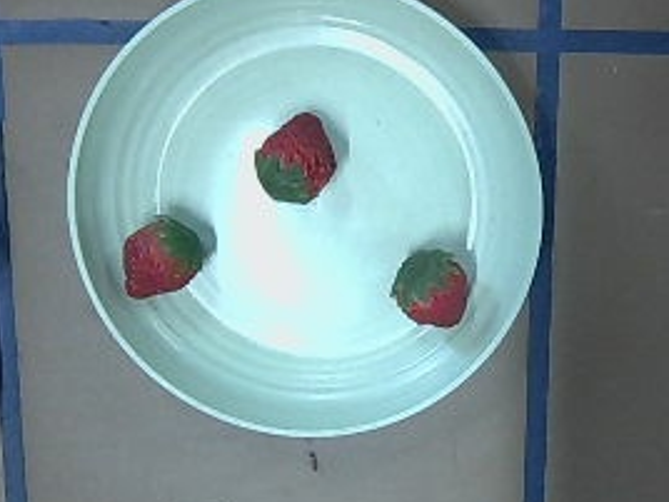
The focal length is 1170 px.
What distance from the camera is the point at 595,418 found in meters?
0.518

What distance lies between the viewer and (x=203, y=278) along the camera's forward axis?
520mm

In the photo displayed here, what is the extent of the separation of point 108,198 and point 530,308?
187 millimetres

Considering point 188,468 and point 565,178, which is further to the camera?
point 188,468

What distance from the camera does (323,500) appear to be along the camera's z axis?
1.776ft

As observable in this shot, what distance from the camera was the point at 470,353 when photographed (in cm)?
49.7

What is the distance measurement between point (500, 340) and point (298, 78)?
14.0 cm

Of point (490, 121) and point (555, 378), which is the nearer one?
point (490, 121)

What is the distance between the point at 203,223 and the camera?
516 mm

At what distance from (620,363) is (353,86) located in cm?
17.0

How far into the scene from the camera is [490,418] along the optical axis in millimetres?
524

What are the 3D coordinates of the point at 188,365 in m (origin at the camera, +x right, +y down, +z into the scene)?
(-0.062, 0.050, 0.517)

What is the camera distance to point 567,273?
50.6 cm

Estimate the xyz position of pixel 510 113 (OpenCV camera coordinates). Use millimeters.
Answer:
(72, -56, 472)

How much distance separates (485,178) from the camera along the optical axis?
492 mm

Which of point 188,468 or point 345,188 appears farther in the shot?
point 188,468

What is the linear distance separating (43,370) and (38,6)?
0.160 m

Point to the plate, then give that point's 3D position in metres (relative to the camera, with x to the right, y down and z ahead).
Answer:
[166,360], at (-0.071, 0.047, 0.514)
